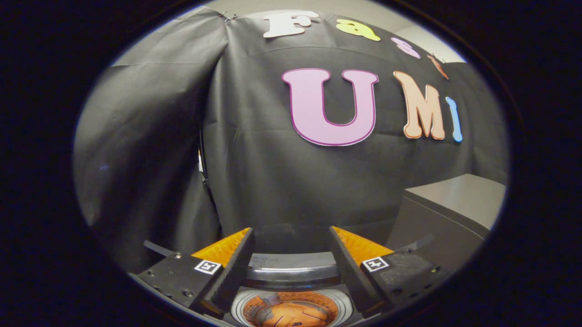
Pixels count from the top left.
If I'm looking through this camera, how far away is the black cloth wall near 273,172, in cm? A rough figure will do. 45 cm
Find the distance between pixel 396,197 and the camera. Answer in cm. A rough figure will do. 46 cm
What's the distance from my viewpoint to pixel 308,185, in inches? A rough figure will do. 18 in
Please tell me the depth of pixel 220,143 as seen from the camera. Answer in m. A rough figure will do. 0.35 m
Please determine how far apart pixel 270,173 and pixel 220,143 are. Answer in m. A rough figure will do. 0.18 m
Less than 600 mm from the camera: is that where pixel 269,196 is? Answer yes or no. yes
